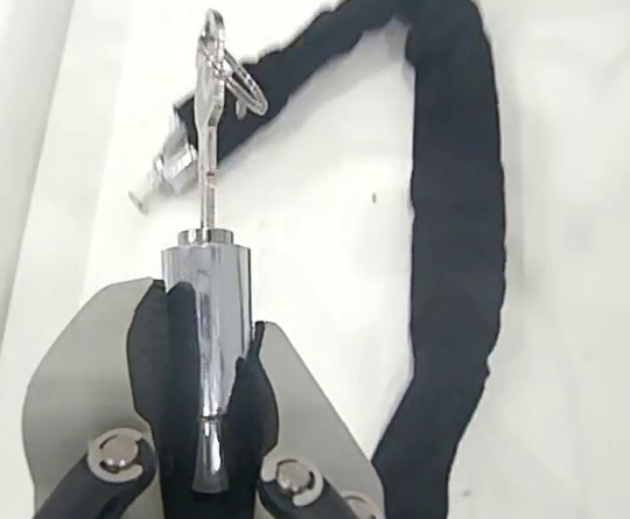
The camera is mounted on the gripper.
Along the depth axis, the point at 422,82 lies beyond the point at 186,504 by 16 centimetres.
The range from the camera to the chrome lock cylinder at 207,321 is 11 centimetres.
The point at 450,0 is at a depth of 26 centimetres.
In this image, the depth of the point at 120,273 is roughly 23 centimetres.
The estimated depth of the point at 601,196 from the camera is 24 centimetres.
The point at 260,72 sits 25 centimetres from the camera.
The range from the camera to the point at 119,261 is 23 centimetres.
